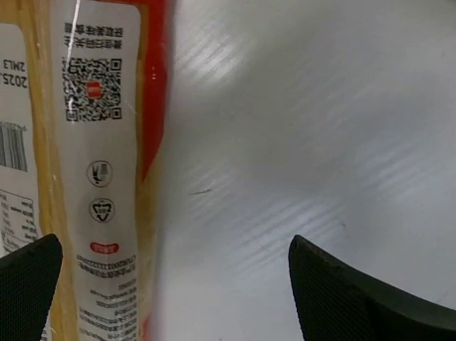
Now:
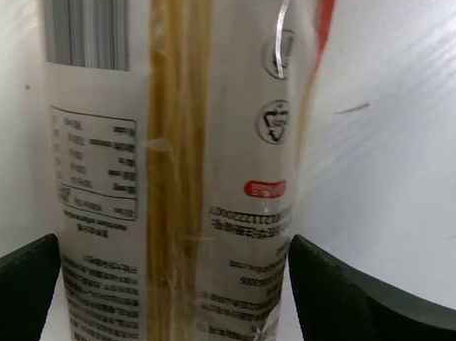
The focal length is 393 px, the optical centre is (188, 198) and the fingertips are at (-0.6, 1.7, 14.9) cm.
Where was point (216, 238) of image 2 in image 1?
[81, 274]
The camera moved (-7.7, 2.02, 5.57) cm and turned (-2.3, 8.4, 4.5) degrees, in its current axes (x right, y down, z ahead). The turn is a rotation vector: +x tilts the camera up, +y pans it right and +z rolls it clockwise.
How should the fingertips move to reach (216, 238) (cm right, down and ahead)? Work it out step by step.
Same point in image 1: (81, 274)
Lens distortion: small
Without the rotation = (81, 274) rotated by (2.3, -8.4, -4.5) degrees = (23, 272)
Parallax in x = 23 − 216 = -193 px
Pixels from centre = 23 − 188 = -165 px
Depth = (focal length × move right − pixels from centre × move ahead) ÷ parallax = (393 × (-7.7) − (-165) × 5.57) ÷ (-193) = (-3026.1 − (-919.05)) ÷ (-193) = -2107.05 ÷ (-193) = 10.9 cm
Right of the camera = (x − centre x) × depth ÷ focal length = (216 − 188) × 10.9 ÷ 393 = 0.8 cm
Down from the camera = (y − centre y) × depth ÷ focal length = (238 − 198) × 10.9 ÷ 393 = 1.1 cm
Offset = (right, down, depth) − fingertips = (0.8, 1.1, 10.9) − (-0.6, 1.7, 14.9) = (1.4, -0.6, -4.0) cm
Between the fingers? no
